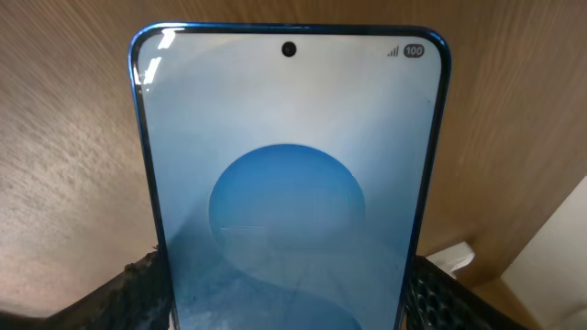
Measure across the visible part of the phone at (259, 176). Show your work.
Actual size: about 7.7 cm
Opposite edges: (147, 175), (429, 178)
Size in pixels = sqrt((429 - 147)^2 + (178 - 175)^2) = 282 px
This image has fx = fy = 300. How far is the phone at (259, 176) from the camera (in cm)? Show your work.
Depth = focal length * actual size / size in pixels = 300 * 7.7 / 282 = 8.2 cm
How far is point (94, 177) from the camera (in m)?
0.20
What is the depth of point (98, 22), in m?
0.14
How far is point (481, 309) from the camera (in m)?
0.06
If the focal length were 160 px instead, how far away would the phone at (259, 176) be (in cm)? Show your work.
Depth = focal length * actual size / size in pixels = 160 * 7.7 / 282 = 4.4 cm
